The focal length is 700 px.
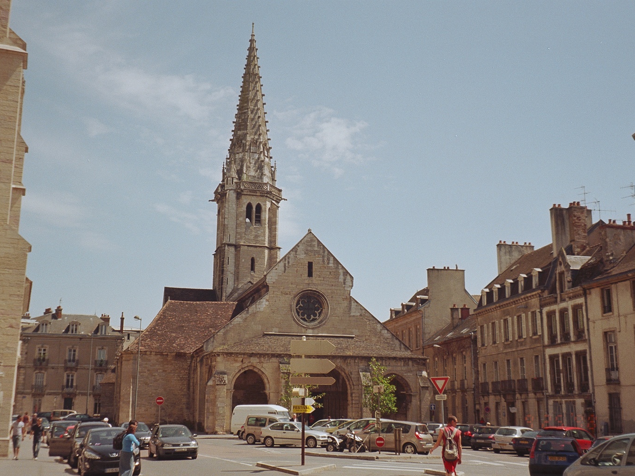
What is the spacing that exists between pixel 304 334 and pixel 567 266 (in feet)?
51.3

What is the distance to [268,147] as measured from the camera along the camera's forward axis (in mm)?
65248

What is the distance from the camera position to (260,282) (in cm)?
4484

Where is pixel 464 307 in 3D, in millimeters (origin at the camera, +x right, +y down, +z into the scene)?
(10621, 5057, 50629)

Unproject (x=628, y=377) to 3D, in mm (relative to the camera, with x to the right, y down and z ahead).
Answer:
(12922, 5785, 29098)

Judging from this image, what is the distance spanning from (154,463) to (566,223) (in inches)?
1019

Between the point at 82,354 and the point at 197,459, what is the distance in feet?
172

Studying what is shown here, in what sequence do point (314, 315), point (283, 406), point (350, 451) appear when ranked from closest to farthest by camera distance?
1. point (350, 451)
2. point (283, 406)
3. point (314, 315)

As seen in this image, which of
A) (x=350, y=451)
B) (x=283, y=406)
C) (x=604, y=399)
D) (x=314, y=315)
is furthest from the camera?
(x=314, y=315)

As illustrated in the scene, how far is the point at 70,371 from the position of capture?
225ft

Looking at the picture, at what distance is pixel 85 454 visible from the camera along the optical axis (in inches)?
669

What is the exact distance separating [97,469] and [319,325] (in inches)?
1036

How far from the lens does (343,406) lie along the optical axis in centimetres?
4044

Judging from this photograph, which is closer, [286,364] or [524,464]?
[524,464]

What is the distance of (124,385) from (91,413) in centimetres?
3027

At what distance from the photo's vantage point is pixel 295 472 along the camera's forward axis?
15039 mm

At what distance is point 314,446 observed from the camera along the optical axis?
88.6 ft

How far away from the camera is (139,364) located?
4175cm

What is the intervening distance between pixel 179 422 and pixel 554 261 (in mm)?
23399

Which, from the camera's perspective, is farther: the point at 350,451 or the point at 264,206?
the point at 264,206

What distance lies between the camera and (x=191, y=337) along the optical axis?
45.0 m

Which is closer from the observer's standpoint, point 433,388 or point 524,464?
point 524,464

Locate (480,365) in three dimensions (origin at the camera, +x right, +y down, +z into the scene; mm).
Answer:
(9846, 7722, 42379)
